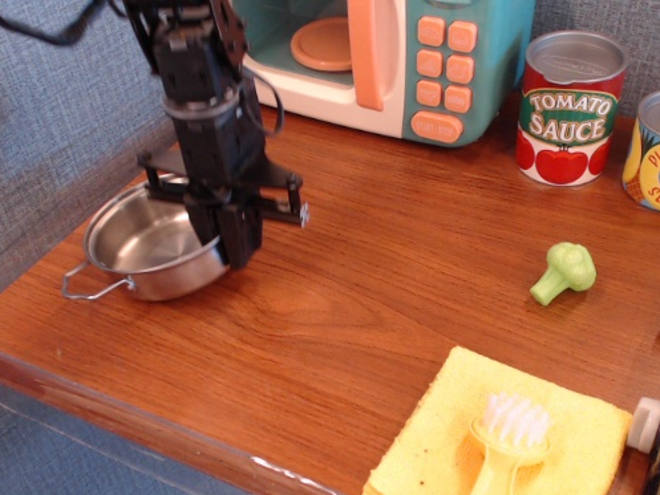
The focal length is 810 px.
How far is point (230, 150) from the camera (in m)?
0.439
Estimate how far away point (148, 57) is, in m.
0.409
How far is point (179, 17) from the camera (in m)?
0.415
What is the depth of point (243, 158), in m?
0.454
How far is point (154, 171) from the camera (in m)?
0.474
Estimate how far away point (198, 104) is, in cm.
41.6
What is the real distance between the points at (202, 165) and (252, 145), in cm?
3.3
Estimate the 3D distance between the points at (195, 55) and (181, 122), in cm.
4.2
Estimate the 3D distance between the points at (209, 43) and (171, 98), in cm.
3.8
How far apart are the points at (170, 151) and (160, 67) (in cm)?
7.2
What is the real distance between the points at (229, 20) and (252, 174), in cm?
8.2
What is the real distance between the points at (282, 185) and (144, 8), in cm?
11.0
